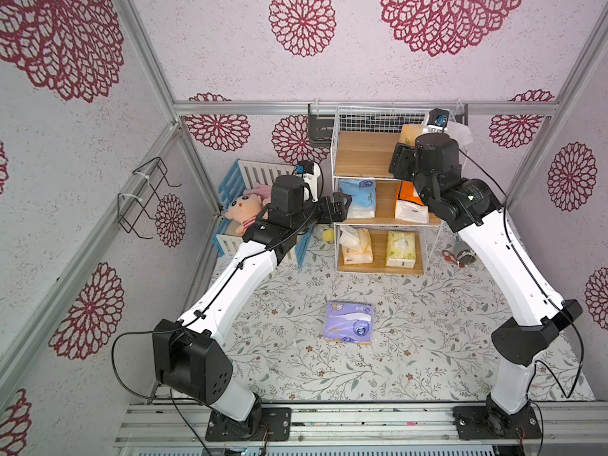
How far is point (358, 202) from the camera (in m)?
0.846
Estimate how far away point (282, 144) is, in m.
1.077
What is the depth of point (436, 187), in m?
0.497
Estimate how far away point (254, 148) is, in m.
1.076
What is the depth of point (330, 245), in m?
1.119
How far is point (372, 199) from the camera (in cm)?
84.2
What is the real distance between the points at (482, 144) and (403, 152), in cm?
62.8
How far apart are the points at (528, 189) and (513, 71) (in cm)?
45.9
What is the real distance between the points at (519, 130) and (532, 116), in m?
0.058
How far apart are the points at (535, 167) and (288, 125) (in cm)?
88.5
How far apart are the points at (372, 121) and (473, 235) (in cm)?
47.9
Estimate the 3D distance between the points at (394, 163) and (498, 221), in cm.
24.4
